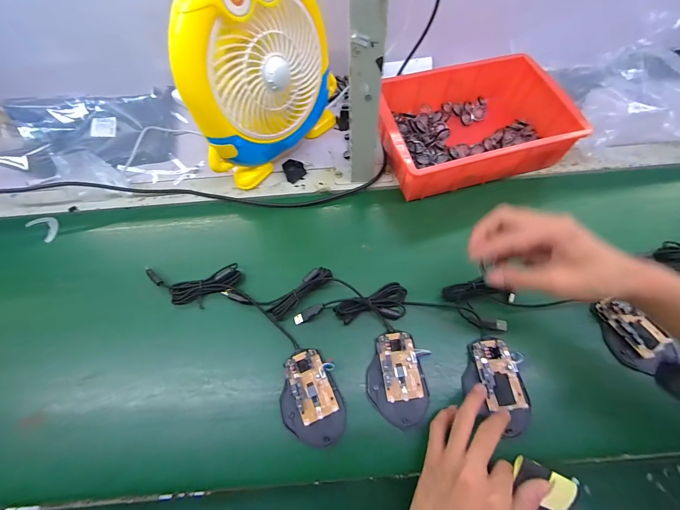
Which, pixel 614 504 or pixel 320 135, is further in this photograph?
pixel 320 135

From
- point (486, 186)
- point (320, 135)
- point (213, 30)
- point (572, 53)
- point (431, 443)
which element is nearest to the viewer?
point (431, 443)

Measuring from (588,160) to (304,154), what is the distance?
0.502 metres

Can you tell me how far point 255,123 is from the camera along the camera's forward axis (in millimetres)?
441

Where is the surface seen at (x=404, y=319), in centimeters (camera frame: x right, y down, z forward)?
(8.8, 8.9, 40.6)

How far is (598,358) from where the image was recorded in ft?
1.307

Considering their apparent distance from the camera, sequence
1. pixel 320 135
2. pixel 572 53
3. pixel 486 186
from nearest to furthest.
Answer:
pixel 486 186 < pixel 320 135 < pixel 572 53

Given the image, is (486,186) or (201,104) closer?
(201,104)

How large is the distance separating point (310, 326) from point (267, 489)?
189 millimetres

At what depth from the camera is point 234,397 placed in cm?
37.2

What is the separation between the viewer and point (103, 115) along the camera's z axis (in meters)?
0.598

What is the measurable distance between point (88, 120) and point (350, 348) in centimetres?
66.6

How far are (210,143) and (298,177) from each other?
0.486ft

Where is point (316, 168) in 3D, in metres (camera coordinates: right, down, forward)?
(-0.042, -0.155, 0.533)

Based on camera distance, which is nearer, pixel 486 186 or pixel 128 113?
pixel 486 186

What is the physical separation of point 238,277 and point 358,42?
0.326 metres

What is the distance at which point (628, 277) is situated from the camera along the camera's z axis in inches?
10.27

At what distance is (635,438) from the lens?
374 millimetres

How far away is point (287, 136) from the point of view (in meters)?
0.496

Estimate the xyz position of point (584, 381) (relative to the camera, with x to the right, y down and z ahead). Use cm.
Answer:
(34.5, 17.9, 41.7)

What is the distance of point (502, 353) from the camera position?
0.375 meters

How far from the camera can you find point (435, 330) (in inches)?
15.64

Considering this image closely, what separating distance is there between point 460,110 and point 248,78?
0.382 metres
